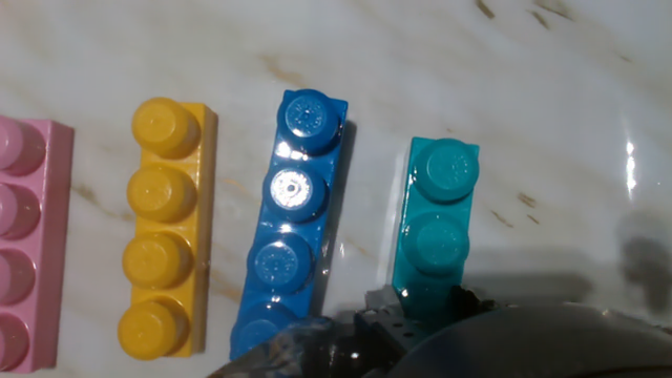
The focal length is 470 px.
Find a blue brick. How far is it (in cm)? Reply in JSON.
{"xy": [286, 251], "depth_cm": 19.8}
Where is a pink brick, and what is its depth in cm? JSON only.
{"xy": [36, 141], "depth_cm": 23.4}
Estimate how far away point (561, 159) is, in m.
0.26
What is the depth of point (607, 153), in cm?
25.4
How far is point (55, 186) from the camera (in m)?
0.25
